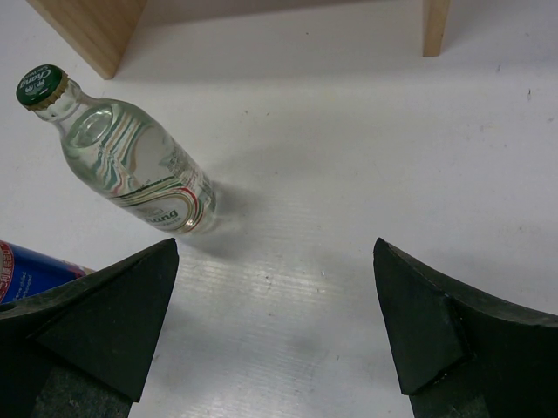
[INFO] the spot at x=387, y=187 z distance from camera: 28.6 cm
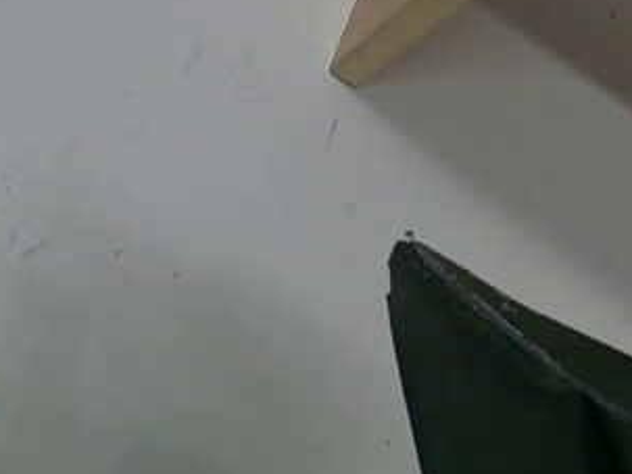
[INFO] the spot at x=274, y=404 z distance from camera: 28.8 cm
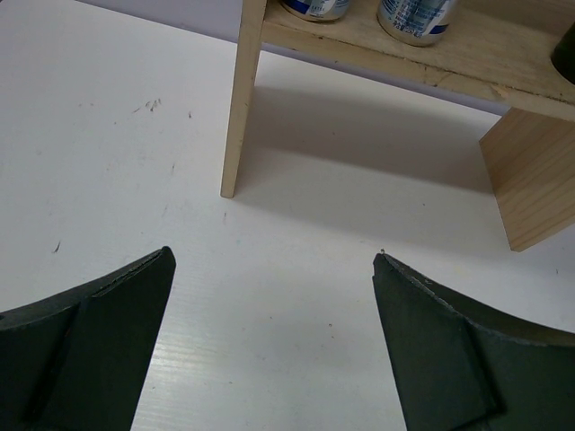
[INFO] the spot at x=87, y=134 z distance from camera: 40.5 cm
